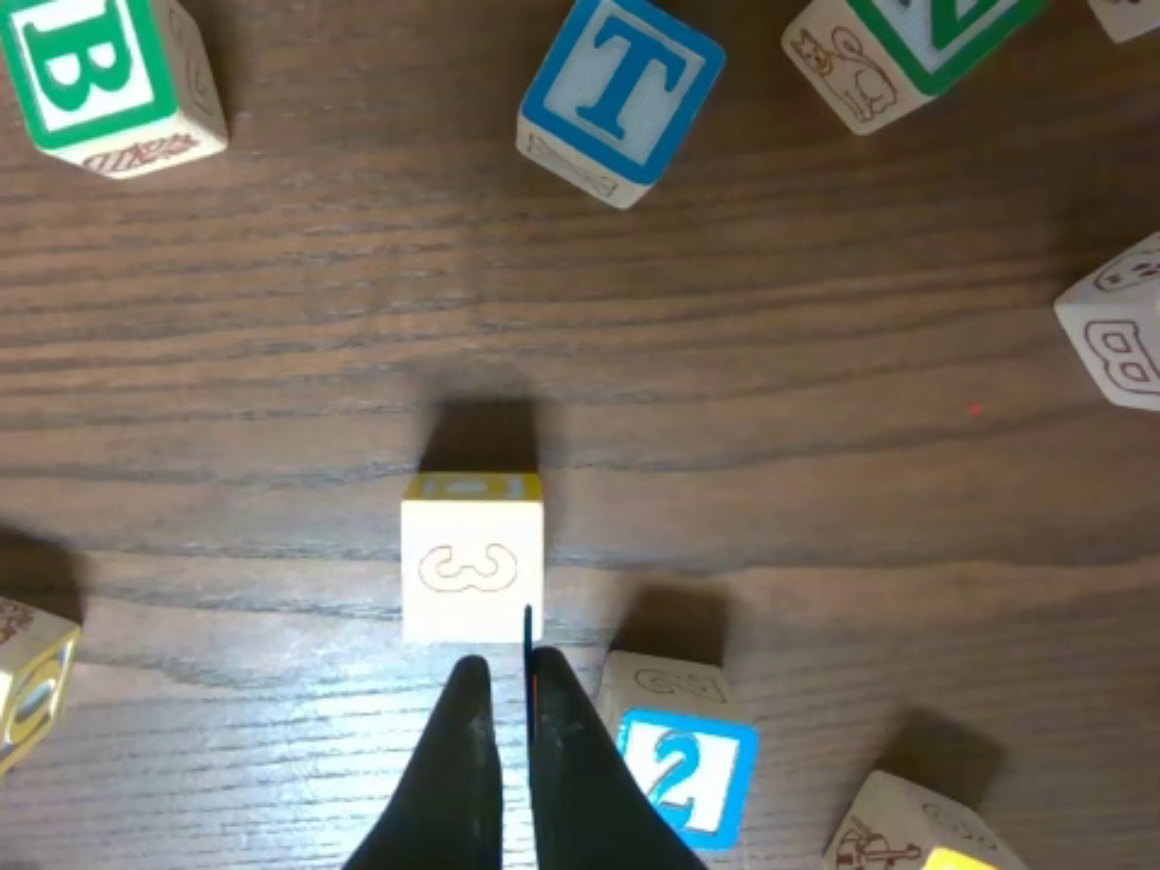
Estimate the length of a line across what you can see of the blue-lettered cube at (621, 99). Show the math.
Physical size ≈ 2.9 cm
Endpoints: (547, 57), (682, 134)
Size in the image = √((682 - 547)² + (134 - 57)²) = 155 px
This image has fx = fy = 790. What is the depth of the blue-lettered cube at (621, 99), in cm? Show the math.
Distance = focal length × physical size / size in the image = 790 × 2.9 / 155 = 14.8 cm
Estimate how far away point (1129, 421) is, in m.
0.185
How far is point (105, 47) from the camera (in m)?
0.147
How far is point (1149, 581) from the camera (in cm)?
19.0
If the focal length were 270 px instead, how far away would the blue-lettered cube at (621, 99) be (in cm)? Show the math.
Distance = focal length × physical size / size in the image = 270 × 2.9 / 155 = 5.1 cm
